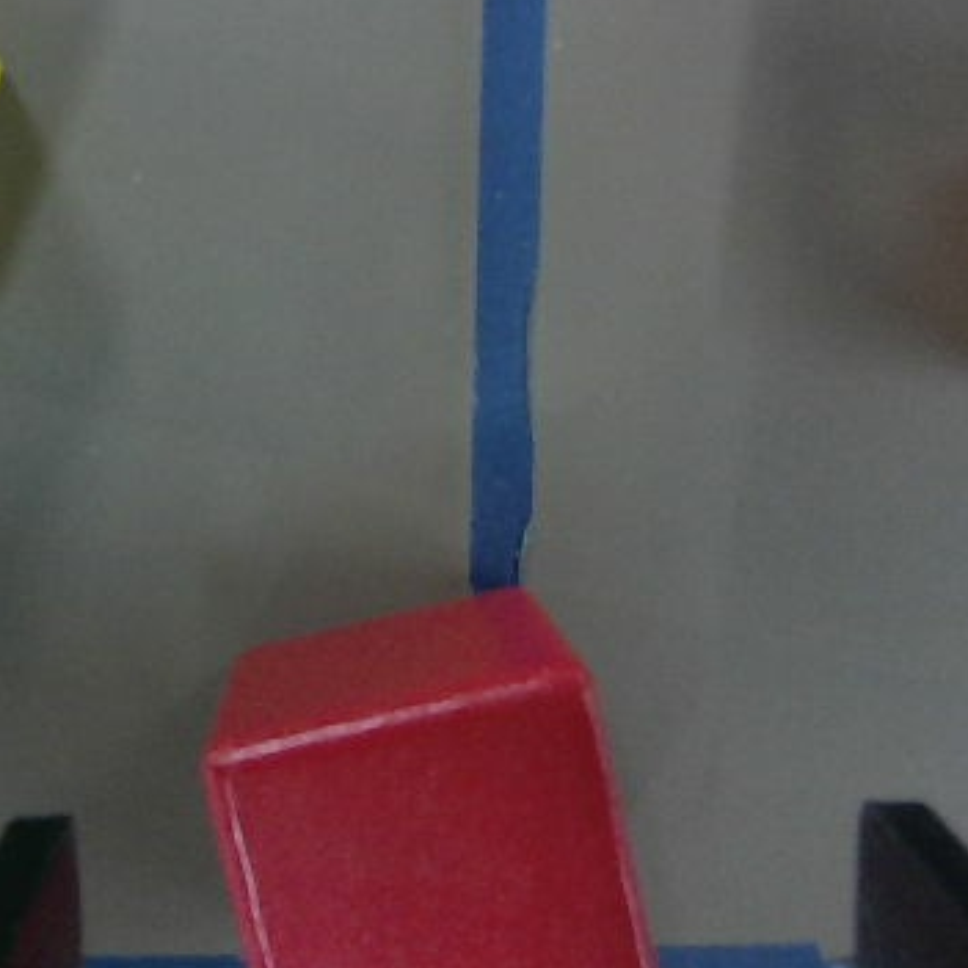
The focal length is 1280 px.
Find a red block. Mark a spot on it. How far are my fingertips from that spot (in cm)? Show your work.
Where the fingertips would meet: at (456, 838), depth ~ 16.0 cm
Red block: at (415, 803), depth ~ 15.5 cm
Ahead = object depth - fingertip depth = 15.5 - 16.0 = -0.5 cm
Right of the fingertips ~ -0.5 cm
Down from the fingertips ~ -0.6 cm
Straight-line distance = sqrt(ahead**2 + right**2 + down**2) = sqrt((-0.5)**2 + (-0.5)**2 + (-0.6)**2) = 0.9 cm
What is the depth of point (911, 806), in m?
0.141
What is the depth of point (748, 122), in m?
0.200
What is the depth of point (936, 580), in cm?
20.6
